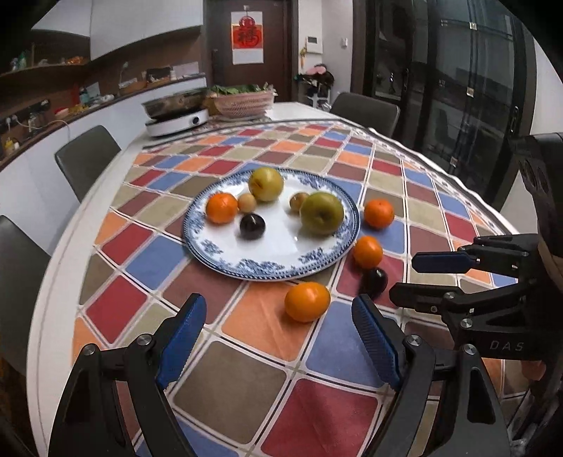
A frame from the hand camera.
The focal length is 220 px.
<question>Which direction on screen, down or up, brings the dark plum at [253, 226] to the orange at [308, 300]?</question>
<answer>down</answer>
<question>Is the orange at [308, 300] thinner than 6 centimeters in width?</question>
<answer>yes</answer>
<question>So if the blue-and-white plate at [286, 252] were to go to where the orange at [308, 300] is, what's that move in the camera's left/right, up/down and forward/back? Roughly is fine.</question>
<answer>1 centimeter right, 3 centimeters down and 6 centimeters back</answer>
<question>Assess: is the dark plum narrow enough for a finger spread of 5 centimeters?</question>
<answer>yes</answer>
